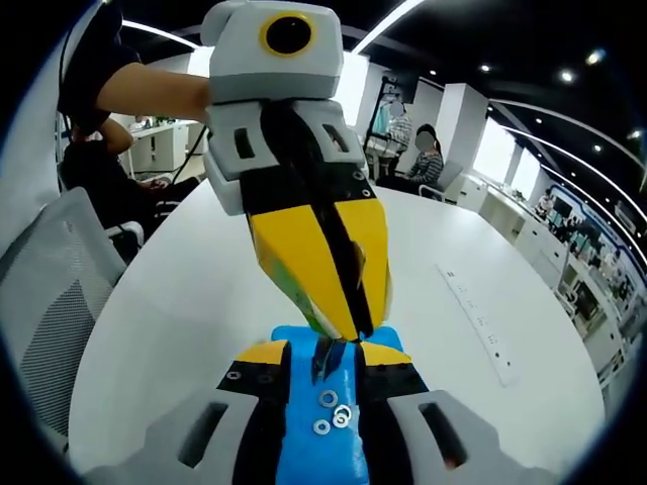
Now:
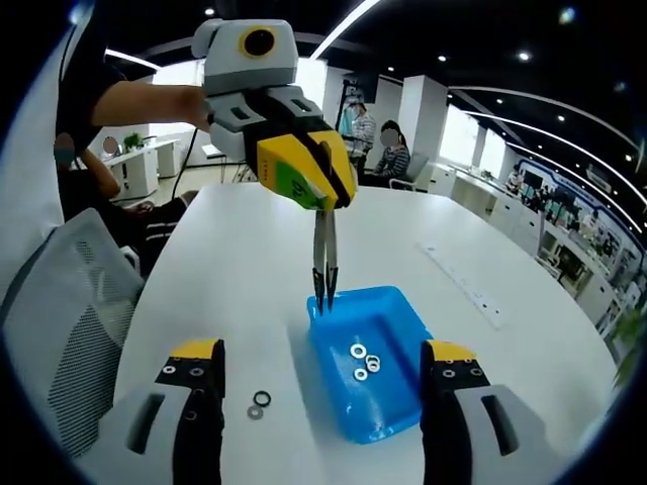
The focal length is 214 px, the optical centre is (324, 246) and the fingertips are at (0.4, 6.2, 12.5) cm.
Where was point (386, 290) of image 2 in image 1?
[383, 331]
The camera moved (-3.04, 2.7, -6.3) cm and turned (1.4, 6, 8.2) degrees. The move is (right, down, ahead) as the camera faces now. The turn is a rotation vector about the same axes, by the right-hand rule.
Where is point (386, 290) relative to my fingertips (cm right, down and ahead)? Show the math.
In image 1: (383, 331)
Lens distortion: too large to triangulate
Estimated depth ~ 26.5 cm
Right of the camera ~ 8.0 cm
Down from the camera ~ 5.6 cm
Offset = (right, down, depth) - fingertips = (8.0, 5.6, 26.5) - (0.4, 6.2, 12.5) = (7.6, -0.6, 14.0) cm
Between the fingers? no
